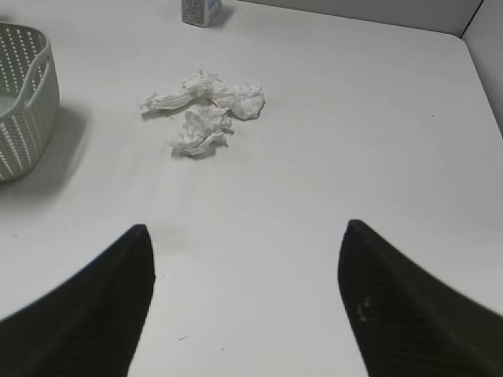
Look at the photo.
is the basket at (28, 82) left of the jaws yep
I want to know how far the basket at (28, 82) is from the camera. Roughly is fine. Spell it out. thirty-three centimetres
